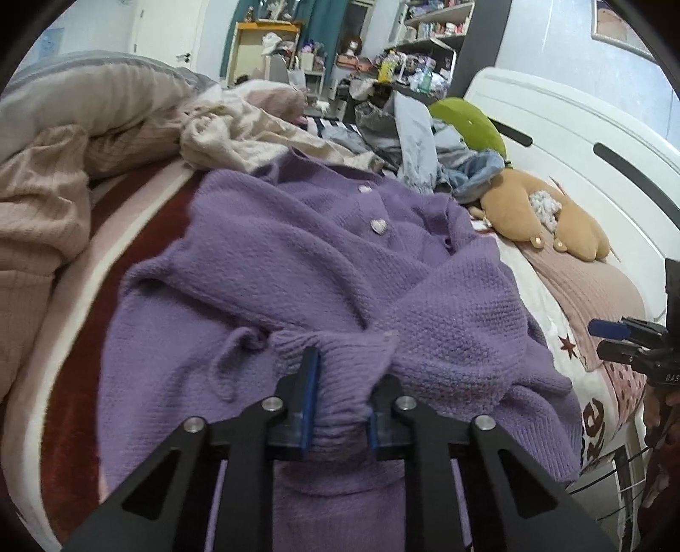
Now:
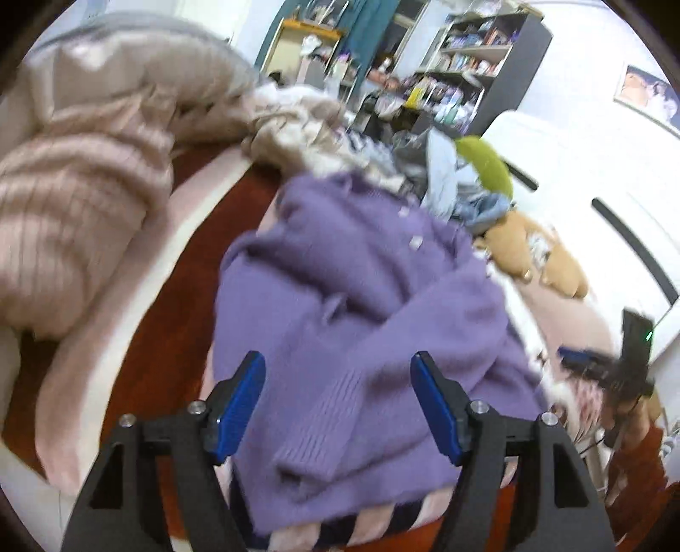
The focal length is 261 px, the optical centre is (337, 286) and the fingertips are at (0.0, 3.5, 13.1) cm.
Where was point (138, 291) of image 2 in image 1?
[55, 348]
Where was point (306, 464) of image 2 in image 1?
out of view
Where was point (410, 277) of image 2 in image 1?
[364, 281]
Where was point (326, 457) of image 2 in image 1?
out of view
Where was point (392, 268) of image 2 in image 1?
[333, 274]
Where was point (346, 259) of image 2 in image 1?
[251, 272]
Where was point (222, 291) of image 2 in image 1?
[110, 339]
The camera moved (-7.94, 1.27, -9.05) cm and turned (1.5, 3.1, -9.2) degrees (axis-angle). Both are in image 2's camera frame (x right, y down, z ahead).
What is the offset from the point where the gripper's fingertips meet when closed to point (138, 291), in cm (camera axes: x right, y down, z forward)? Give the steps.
Same point in image 1: (55, 348)
Lens distortion: too large to triangulate
Estimated depth ≈ 19.8 cm
Right of the camera ≈ -19.2 cm
Down from the camera ≈ 0.5 cm
From the fingertips = (right, down, depth) − fingertips = (-19.2, 0.5, 19.8) − (0.0, 3.5, 13.1) = (-19.2, -3.0, 6.7) cm
If I closed now, would that point be between the fingertips? no
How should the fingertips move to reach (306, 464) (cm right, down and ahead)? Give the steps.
Same point in image 1: out of view, so can't triangulate
Estimated depth ≈ 13.0 cm
Right of the camera ≈ -1.8 cm
Down from the camera ≈ 10.7 cm
From the fingertips = (right, down, depth) − fingertips = (-1.8, 10.7, 13.0) − (0.0, 3.5, 13.1) = (-1.8, 7.2, -0.1) cm
If I closed now, would that point be between the fingertips? no
